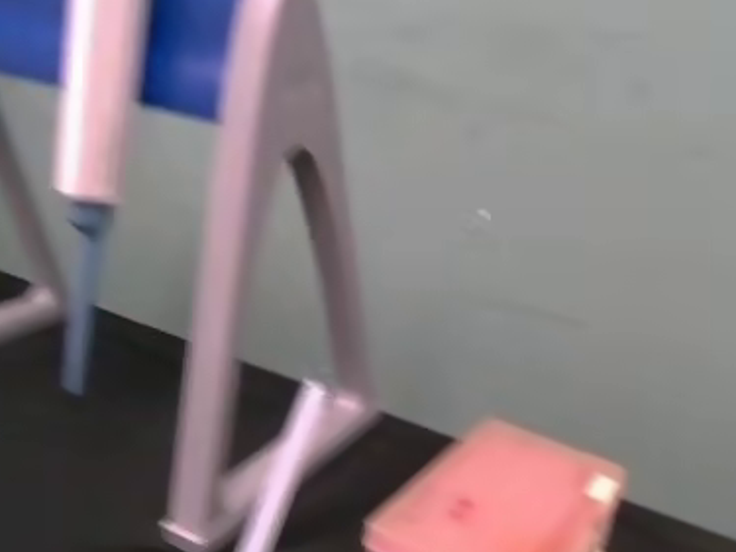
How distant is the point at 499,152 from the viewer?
0.710 meters

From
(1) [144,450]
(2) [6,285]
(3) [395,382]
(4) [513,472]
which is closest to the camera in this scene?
(4) [513,472]

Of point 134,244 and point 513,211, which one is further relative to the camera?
point 134,244

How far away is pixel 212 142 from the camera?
2.928 ft

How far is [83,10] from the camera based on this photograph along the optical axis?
1.189 feet

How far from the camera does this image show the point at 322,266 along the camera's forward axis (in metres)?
0.439

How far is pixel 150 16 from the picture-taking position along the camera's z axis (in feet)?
1.263

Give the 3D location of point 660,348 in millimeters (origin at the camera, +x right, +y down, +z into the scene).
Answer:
(267, 65, 677)

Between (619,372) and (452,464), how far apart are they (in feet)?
1.261

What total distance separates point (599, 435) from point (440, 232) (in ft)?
0.842

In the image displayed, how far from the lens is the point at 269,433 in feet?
1.624

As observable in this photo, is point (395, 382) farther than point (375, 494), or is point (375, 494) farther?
point (395, 382)

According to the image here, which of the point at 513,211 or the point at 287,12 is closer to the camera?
the point at 287,12

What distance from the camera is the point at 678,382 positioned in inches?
26.65

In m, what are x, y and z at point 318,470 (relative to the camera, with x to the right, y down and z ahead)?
(-0.028, 0.115, 0.454)

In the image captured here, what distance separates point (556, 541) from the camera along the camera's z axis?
0.326 metres

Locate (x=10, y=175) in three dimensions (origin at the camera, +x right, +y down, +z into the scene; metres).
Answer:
(-0.246, -0.068, 0.579)

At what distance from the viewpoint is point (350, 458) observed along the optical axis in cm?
46.8

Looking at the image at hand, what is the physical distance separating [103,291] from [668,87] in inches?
30.36

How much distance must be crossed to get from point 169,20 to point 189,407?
0.589 feet

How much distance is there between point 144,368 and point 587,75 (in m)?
0.420

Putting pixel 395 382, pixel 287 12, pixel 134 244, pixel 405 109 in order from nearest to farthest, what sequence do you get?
pixel 287 12 < pixel 405 109 < pixel 395 382 < pixel 134 244

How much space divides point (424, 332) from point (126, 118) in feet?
1.612
